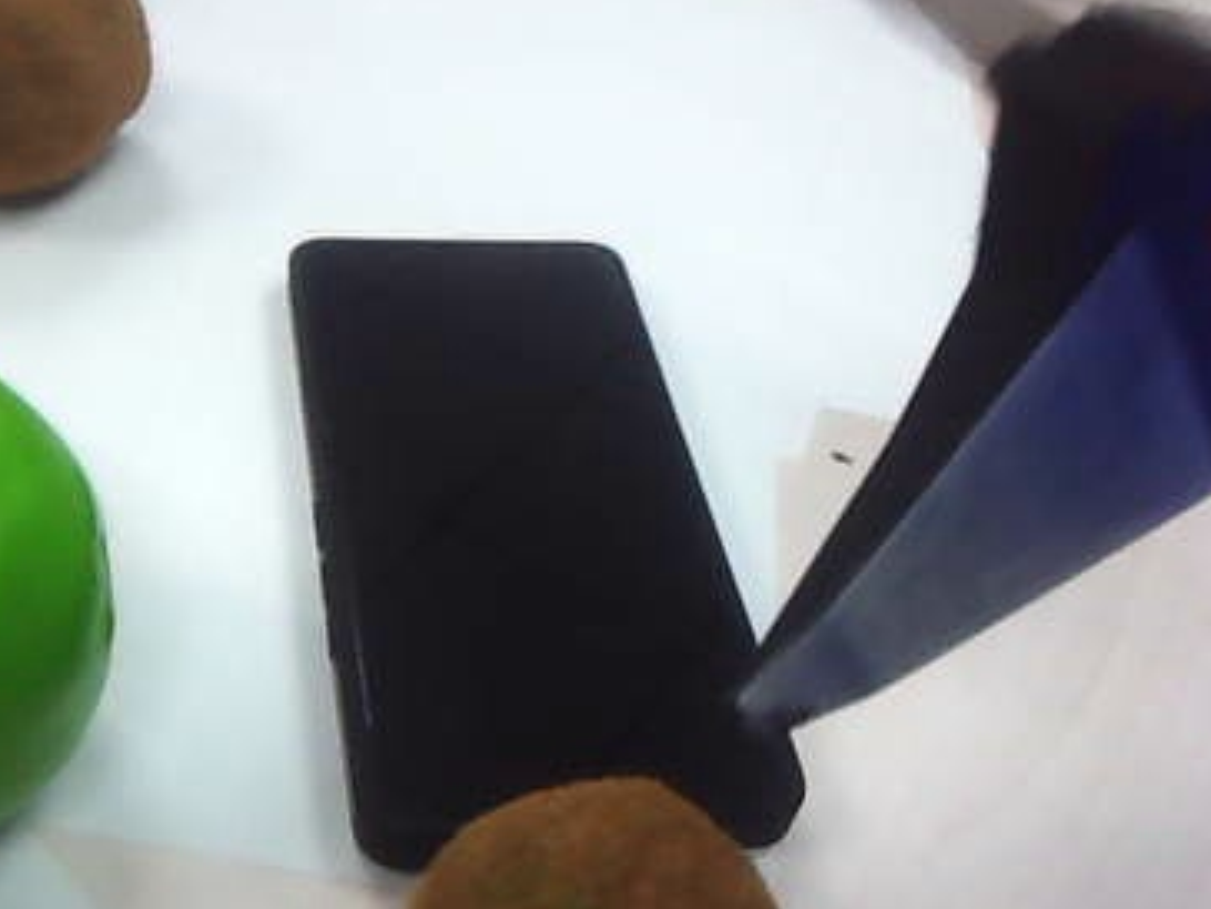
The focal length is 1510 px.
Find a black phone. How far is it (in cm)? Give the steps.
Position in the image: (533, 614)
Opposite edges: (320, 567), (713, 522)
Apparent size = √((713 - 320)² + (567 - 522)²) = 396 px
Physical size ≈ 8.0 cm
Depth = focal length × physical size / apparent size = 1510 × 8.0 / 396 = 30.5 cm
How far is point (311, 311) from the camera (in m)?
0.332
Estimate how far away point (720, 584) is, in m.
0.293
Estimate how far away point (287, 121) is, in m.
0.398
